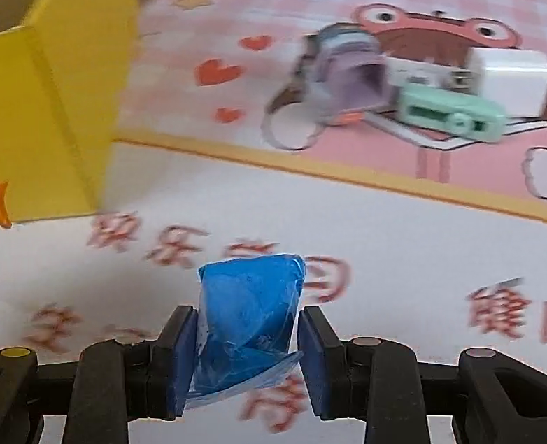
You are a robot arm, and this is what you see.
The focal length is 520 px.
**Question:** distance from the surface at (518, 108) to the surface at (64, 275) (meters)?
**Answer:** 0.280 m

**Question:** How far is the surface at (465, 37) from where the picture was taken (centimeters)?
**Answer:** 37.7 cm

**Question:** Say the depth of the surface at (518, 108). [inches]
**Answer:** 11.7 in

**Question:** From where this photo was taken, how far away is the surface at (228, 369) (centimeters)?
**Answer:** 13.1 cm

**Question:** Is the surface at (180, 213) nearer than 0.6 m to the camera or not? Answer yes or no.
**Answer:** Yes

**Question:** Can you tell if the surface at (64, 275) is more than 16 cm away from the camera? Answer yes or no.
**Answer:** Yes

